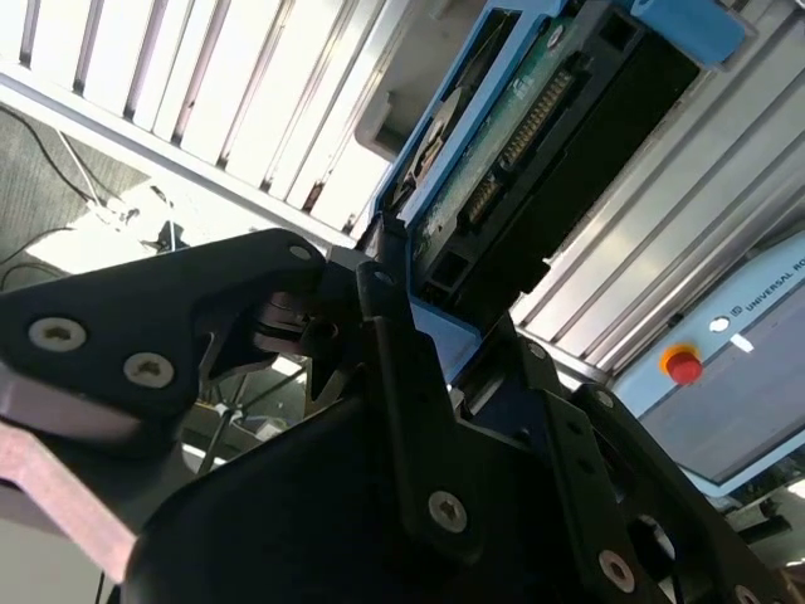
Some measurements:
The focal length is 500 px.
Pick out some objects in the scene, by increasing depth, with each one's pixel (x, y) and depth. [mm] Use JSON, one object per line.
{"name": "blue electronic device", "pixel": [546, 63], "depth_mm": 118}
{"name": "blue electronic device", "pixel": [746, 412], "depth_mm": 517}

